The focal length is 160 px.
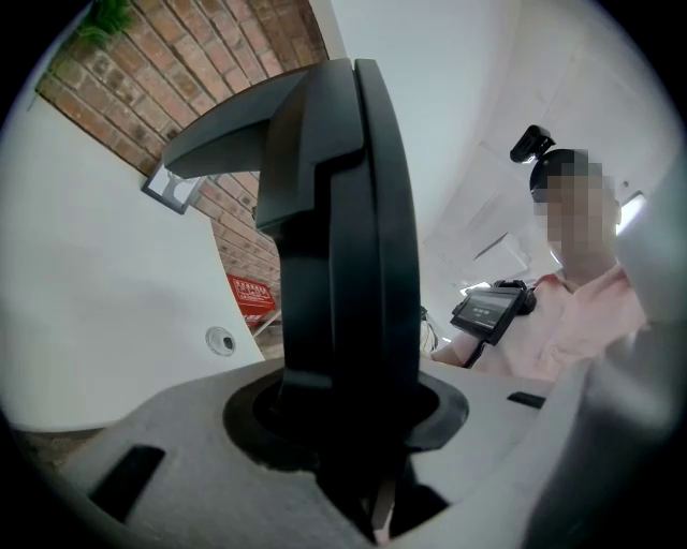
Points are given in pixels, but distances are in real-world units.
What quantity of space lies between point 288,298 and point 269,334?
1.77m

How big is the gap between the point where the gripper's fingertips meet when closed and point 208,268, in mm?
455

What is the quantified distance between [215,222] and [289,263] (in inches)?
28.42

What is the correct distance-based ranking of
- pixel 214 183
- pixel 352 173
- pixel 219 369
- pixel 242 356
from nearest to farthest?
1. pixel 352 173
2. pixel 219 369
3. pixel 242 356
4. pixel 214 183

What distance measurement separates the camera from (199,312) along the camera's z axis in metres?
0.26

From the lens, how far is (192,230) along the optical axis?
0.39 m

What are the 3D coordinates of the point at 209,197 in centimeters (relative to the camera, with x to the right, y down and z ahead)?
(-48.2, -28.2, 46.3)

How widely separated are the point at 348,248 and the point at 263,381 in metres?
0.07

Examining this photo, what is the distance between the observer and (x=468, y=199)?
1.81m

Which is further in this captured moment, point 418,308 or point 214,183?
point 214,183

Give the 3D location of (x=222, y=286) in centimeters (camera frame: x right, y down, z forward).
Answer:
(-31.8, 3.2, 37.6)

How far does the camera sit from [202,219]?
46.1cm

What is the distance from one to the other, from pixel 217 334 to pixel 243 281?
67.8 cm

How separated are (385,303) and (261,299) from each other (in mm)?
1015

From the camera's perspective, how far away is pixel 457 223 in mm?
2237

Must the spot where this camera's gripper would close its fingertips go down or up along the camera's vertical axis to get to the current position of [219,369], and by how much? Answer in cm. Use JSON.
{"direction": "down", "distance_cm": 11.1}

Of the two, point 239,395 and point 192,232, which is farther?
point 192,232

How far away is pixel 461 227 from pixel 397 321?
3014 millimetres

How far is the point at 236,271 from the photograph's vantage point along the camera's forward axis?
825 millimetres

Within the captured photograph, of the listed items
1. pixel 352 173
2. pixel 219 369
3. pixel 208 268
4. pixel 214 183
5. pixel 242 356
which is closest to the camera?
pixel 352 173

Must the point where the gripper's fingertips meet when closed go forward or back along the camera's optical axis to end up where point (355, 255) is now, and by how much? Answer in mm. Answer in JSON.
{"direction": "back", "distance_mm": 61}

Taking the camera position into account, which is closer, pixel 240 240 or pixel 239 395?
pixel 239 395

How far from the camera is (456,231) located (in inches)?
92.71

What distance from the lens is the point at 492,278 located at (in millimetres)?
2133

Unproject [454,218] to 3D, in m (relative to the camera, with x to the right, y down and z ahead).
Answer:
(1.809, -0.911, 2.221)

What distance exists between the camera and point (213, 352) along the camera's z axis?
229mm

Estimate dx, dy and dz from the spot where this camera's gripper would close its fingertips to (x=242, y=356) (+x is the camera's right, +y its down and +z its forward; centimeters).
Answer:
(-21.2, 11.5, 17.0)
